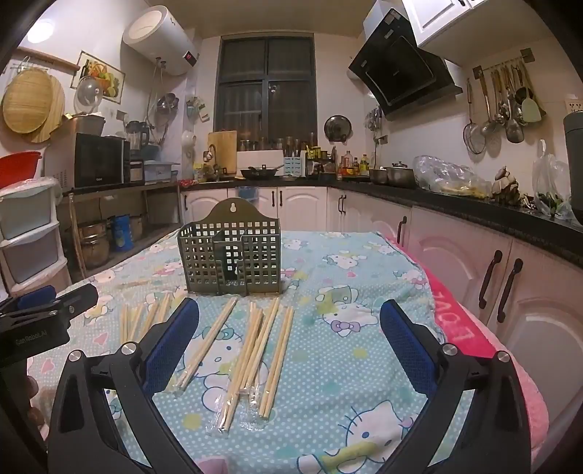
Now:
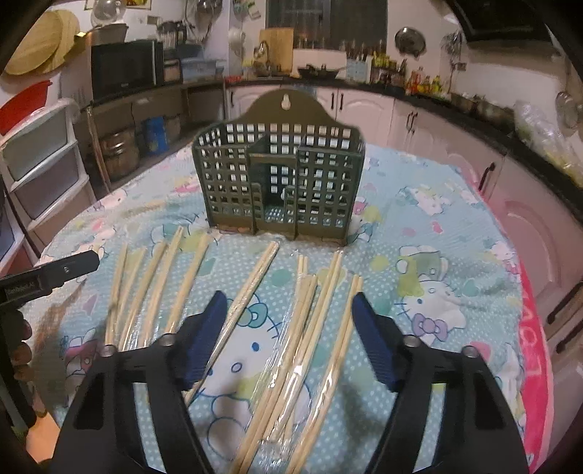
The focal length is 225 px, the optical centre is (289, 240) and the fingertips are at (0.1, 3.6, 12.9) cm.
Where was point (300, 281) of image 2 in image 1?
[251, 313]
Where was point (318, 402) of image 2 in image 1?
[273, 369]
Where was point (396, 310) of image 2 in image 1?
[319, 321]
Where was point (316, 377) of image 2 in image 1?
[269, 358]
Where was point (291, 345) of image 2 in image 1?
[249, 344]
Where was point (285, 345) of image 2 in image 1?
[246, 345]
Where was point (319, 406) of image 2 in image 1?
[274, 371]
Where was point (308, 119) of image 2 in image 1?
[248, 218]
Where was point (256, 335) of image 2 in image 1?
[228, 343]
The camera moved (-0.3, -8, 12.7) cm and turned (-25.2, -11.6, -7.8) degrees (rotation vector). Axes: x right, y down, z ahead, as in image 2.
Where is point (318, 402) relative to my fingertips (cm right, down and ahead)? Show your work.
Same point in image 1: (273, 369)
Lens distortion: too large to triangulate
Estimated depth ~ 12.8 cm
Right of the camera ~ 2.0 cm
Down from the camera ~ 11.6 cm
Offset = (right, down, depth) - fingertips = (2.0, 11.6, 12.8) - (0.1, 3.6, 12.9) = (1.9, 8.0, -0.1) cm
Is that point where the fingertips would close? no
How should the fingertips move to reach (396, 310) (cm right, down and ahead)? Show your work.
Same point in image 1: (319, 321)
Lens distortion: noticeable, but triangulation still works here
With the camera's turn undone = (319, 321) rotated by (25.2, 11.6, 7.8) degrees = (360, 226)
Disparity in y = 226 - 310 = -84 px
Pixels from centre = 226 - 240 = -14 px
Depth = (focal length * move down - pixels from centre * move ahead) / disparity = (225 * (-8) - (-14) * 12.7) / (-84) = (-1800 - (-177.8)) / (-84) = -1622.2 / (-84) = 19.3 cm
Right of the camera ~ 10.4 cm
Down from the camera ~ 6.9 cm
Offset = (right, down, depth) - fingertips = (10.4, 6.9, 19.3) - (0.1, 3.6, 12.9) = (10.3, 3.3, 6.4) cm
Is that point where the fingertips would close? no
